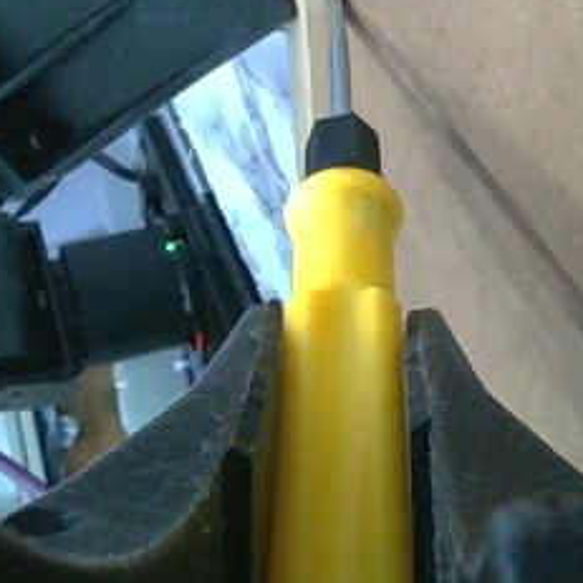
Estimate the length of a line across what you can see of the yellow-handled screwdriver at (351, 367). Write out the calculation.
Actual size ≈ 1.5 cm
Edge pixels: (281, 367), (400, 367)
Size in the image = 400 - 281 = 119 px
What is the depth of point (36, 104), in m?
0.232
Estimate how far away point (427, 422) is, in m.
0.098
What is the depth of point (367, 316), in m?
0.130
